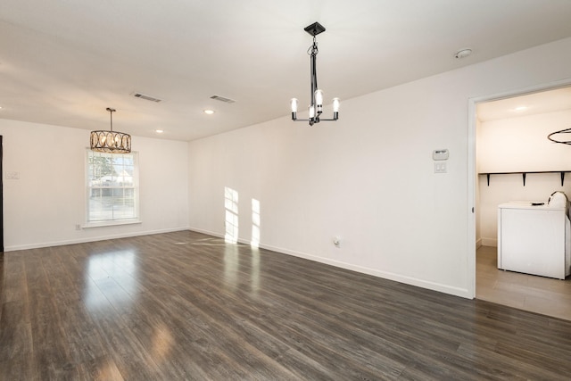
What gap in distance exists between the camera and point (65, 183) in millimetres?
5801

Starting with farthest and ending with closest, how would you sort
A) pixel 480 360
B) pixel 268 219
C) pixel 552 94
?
pixel 268 219, pixel 552 94, pixel 480 360

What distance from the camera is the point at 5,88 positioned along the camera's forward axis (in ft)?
11.5

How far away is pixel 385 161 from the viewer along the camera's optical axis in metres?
3.59

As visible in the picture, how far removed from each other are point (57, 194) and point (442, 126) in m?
7.33

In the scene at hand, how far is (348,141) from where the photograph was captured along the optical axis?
3990 mm

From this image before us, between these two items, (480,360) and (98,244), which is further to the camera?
(98,244)

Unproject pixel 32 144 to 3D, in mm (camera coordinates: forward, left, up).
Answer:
(5406, 5210, 937)

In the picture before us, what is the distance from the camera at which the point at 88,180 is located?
618 cm

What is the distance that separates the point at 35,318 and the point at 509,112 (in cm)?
712

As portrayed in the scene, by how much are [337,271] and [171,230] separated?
5.37 metres

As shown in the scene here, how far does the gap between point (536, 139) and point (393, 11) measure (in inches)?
176

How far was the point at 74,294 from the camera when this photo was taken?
310 cm

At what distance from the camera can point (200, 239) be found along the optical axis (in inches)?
250

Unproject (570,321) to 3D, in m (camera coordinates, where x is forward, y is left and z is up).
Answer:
(2.42, -2.63, -1.21)

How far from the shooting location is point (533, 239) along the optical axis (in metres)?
3.68

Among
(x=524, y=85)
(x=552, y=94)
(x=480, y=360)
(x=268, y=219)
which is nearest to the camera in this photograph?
(x=480, y=360)

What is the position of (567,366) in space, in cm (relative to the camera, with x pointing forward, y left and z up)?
(184, -198, -123)

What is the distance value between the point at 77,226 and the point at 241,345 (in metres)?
5.85

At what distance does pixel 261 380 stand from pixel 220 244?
4349 millimetres

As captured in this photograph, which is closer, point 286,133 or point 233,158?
point 286,133

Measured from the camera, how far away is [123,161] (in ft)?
22.1
